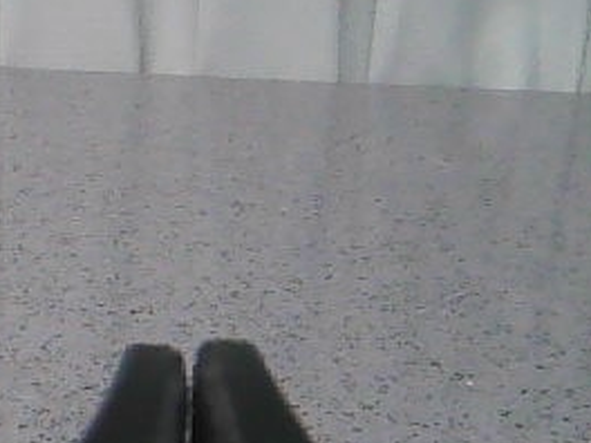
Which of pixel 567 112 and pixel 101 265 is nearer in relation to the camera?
pixel 101 265

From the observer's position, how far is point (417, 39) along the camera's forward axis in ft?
2.535

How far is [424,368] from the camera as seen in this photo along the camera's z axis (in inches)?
16.30

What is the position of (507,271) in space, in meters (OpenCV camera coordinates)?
(0.089, 0.021, 0.500)

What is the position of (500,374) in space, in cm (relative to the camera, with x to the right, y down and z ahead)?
(7.1, 5.4, 41.5)

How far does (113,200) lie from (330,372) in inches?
7.19

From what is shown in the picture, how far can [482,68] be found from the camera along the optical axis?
0.791 metres

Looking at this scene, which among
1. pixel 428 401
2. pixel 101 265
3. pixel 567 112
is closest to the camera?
pixel 428 401

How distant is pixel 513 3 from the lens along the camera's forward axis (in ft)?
2.570

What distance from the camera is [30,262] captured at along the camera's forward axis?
0.465 meters

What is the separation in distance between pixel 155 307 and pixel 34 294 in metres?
0.049

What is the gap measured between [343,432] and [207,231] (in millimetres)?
167

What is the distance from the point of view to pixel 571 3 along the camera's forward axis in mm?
782

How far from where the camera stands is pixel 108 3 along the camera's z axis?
0.751 meters

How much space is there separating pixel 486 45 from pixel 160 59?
8.92 inches

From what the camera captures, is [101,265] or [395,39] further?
[395,39]

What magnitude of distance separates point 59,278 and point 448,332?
0.512 ft

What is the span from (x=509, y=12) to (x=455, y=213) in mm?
273

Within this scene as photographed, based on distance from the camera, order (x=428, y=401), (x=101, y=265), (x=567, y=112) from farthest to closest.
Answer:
(x=567, y=112), (x=101, y=265), (x=428, y=401)

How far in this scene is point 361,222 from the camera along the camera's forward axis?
539 millimetres

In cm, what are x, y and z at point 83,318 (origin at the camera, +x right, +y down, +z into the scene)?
(-8.1, 3.8, 42.2)

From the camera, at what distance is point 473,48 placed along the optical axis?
0.786 meters

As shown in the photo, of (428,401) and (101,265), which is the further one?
(101,265)
